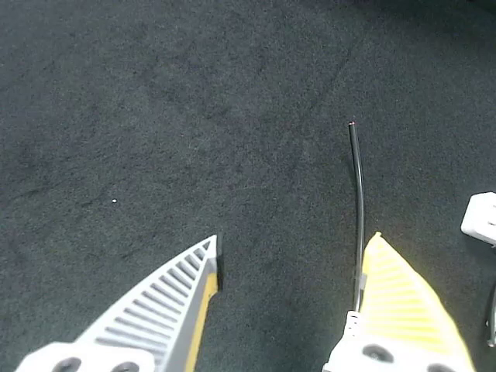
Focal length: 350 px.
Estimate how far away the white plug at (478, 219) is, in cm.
24.1
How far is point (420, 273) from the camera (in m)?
0.23
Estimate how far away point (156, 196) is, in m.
0.22
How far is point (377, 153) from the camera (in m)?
0.26
